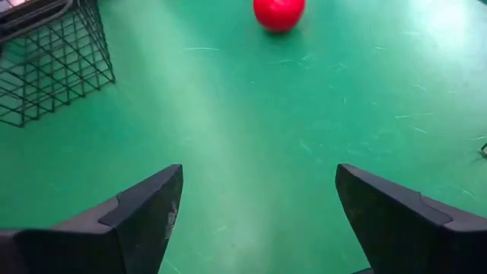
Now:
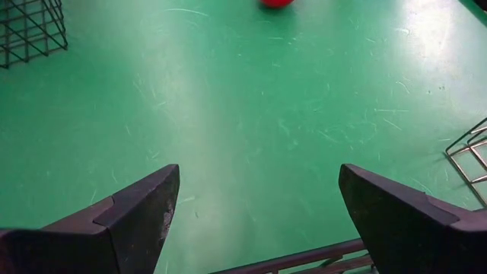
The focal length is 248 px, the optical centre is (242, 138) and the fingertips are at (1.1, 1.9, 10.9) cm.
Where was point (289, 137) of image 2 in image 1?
[312, 155]
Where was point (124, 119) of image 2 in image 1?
[158, 151]
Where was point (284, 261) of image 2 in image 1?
out of view
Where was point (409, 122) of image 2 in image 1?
[435, 125]
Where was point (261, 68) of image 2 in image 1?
[275, 91]
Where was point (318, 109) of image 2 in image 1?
[337, 124]
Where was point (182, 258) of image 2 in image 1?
out of view
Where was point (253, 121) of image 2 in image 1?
[274, 143]
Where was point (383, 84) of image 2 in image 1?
[400, 89]
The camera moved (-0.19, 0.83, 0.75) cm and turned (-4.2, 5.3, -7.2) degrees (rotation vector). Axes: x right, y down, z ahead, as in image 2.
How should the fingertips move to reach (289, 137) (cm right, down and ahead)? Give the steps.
Match in image 1: (312, 155)
Lens distortion: small
Corrected for the turn = (312, 155) rotated by (4.2, -5.3, 7.2) degrees = (286, 144)
Disparity in y = 144 - 137 = 7 px, too small to triangulate
Estimated depth ≈ 26.5 cm
Right of the camera = (x - centre x) · depth / focal length = (289 - 242) · 26.5 / 248 = 5.0 cm
Down from the camera = (y - centre y) · depth / focal length = (137 - 138) · 26.5 / 248 = -0.1 cm
Offset = (right, down, depth) - fingertips = (5.0, -0.1, 26.5) - (1.1, 1.9, 10.9) = (3.9, -2.0, 15.6) cm
Between the fingers? no
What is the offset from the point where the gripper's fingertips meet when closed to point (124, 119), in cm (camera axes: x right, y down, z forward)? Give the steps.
Match in image 1: (158, 151)
Lens distortion: small
Corrected for the turn = (158, 151) rotated by (4.2, -5.3, 7.2) degrees = (132, 120)
Disparity in x = 132 - 124 = 8 px, too small to triangulate
Estimated depth ≈ 28.3 cm
Right of the camera = (x - centre x) · depth / focal length = (124 - 242) · 28.3 / 248 = -13.5 cm
Down from the camera = (y - centre y) · depth / focal length = (119 - 138) · 28.3 / 248 = -2.2 cm
Offset = (right, down, depth) - fingertips = (-13.5, -2.2, 28.3) - (1.1, 1.9, 10.9) = (-14.6, -4.1, 17.4) cm
Between the fingers? no
